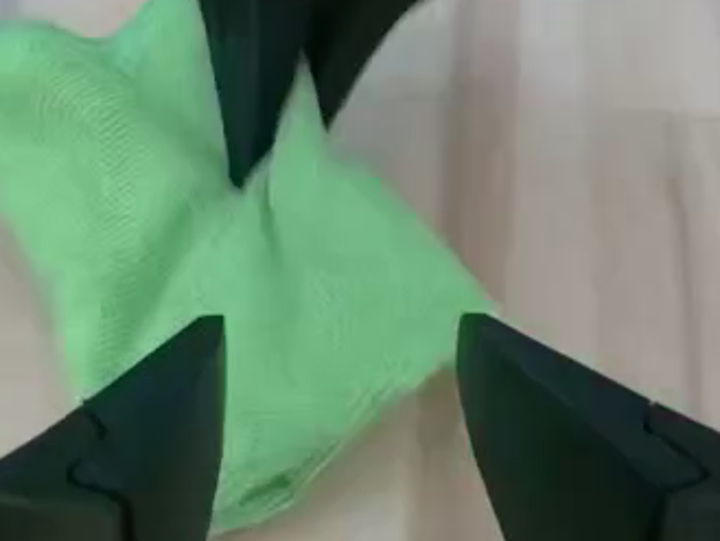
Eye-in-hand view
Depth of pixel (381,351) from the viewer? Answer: 16.7cm
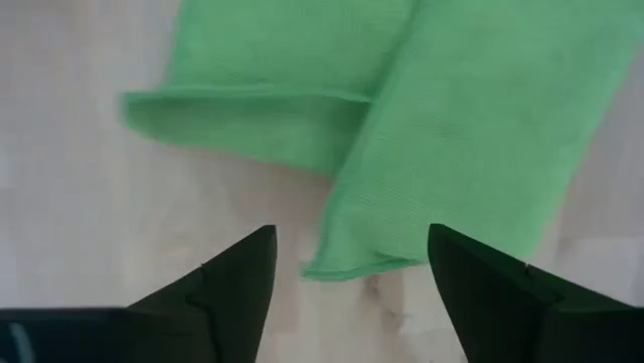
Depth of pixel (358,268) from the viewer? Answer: 15.6cm
